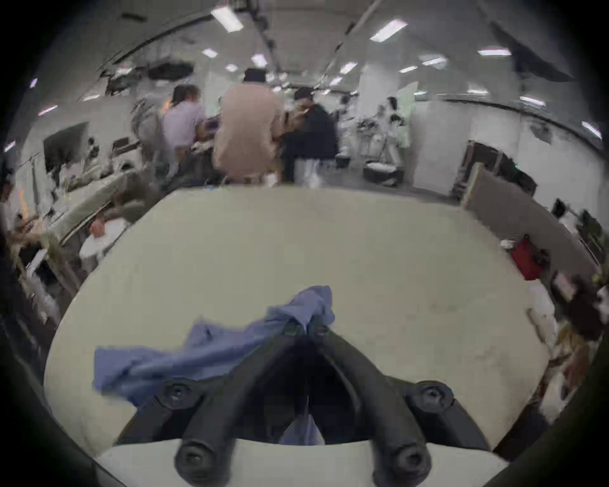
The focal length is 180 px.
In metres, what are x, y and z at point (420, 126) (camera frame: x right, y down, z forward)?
(2.017, -2.067, 2.291)

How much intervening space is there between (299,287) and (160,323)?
32.7 centimetres

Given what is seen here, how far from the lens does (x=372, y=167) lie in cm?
269.2

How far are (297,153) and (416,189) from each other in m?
2.47

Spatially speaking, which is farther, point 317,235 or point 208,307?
point 317,235

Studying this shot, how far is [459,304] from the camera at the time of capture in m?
0.38

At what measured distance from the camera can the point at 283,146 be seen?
1.62m

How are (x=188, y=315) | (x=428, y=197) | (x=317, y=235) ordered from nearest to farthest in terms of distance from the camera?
(x=188, y=315) < (x=317, y=235) < (x=428, y=197)

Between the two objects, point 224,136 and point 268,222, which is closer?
point 268,222

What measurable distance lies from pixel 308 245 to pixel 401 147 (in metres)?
3.60

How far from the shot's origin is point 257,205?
75.5 cm

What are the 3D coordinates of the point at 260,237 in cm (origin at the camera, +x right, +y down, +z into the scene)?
(-14.0, -2.3, 56.5)

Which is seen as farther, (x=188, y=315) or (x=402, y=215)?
(x=402, y=215)

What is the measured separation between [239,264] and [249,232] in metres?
0.16

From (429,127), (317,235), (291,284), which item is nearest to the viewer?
(291,284)

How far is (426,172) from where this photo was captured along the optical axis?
8.694ft

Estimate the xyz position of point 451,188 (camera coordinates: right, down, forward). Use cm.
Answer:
(295.3, -113.4, 274.8)

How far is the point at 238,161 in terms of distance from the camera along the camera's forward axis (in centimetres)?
105.7

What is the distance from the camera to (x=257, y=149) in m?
1.05

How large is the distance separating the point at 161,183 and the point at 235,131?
0.73 metres

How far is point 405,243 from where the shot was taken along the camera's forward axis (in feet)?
2.00

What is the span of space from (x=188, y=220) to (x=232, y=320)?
0.51 meters

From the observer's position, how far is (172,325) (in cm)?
28.0
